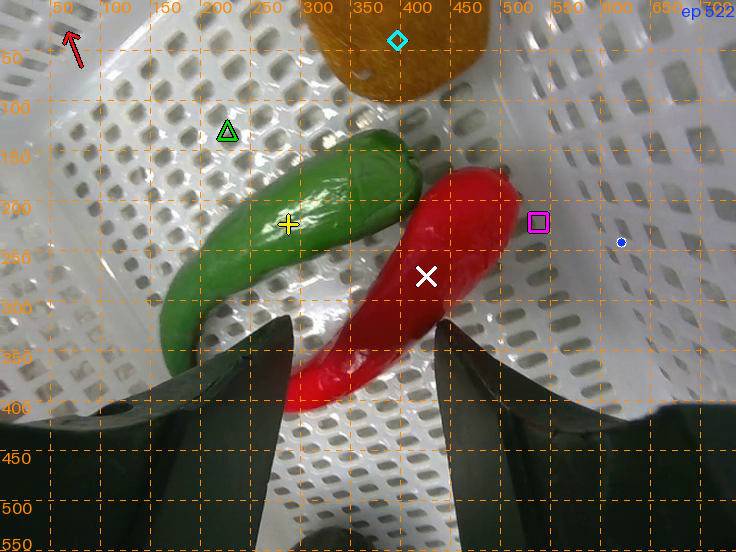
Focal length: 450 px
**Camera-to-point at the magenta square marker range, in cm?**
Around 14.8 cm

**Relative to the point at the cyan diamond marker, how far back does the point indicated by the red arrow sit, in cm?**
Around 6.0 cm

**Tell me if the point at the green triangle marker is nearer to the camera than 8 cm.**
No

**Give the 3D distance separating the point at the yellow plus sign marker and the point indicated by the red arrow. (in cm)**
Around 10.9 cm

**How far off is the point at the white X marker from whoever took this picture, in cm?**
Around 12.8 cm

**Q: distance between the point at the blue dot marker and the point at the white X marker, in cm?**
Around 5.3 cm

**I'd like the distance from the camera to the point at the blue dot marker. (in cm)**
Around 12.0 cm

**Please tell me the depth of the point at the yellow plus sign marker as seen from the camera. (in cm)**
Around 13.3 cm

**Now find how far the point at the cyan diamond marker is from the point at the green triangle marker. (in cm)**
Around 9.5 cm

